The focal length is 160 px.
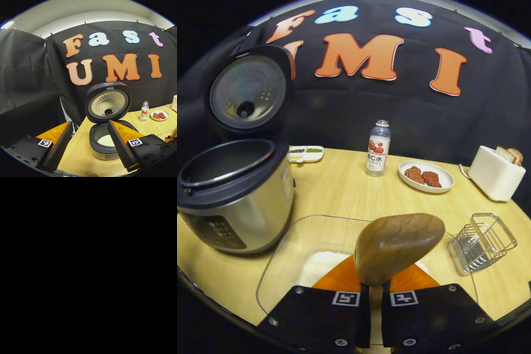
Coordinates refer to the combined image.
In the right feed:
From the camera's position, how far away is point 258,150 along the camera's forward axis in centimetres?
22.9

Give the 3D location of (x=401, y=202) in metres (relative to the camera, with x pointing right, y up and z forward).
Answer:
(0.114, -0.071, 0.365)

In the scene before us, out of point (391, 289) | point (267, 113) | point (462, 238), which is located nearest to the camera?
point (391, 289)

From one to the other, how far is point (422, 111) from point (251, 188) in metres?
0.66

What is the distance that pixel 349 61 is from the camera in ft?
1.60

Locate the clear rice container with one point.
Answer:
[304,245]

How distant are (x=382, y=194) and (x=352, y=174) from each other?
131mm

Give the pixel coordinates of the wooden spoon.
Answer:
(397, 248)

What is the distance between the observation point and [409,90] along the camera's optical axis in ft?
1.73

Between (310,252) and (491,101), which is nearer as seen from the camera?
(310,252)

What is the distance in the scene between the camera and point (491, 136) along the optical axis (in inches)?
21.35

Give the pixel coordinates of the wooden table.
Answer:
(348, 186)

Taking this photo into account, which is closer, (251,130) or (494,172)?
(251,130)

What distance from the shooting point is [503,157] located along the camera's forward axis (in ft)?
1.13

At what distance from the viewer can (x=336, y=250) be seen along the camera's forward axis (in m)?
0.24

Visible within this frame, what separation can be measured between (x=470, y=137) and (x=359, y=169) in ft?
1.84

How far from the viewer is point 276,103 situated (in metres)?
0.24

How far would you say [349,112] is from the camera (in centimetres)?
62.0

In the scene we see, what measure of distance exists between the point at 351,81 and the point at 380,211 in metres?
0.58

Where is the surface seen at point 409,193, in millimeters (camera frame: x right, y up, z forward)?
(149, -52, 403)
